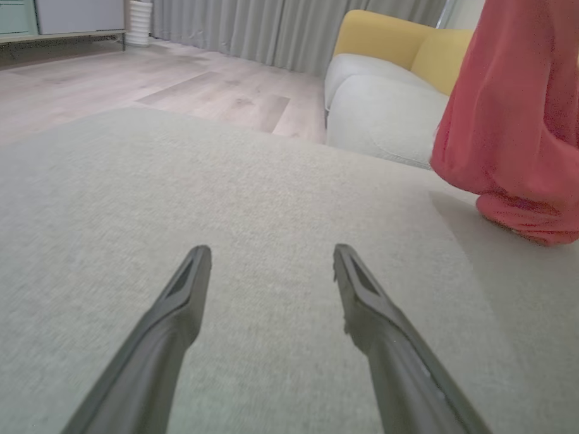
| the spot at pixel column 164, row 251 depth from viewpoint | 201 mm |
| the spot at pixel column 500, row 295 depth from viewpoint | 232 mm |
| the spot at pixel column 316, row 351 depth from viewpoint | 169 mm |
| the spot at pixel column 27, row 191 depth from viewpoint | 226 mm |
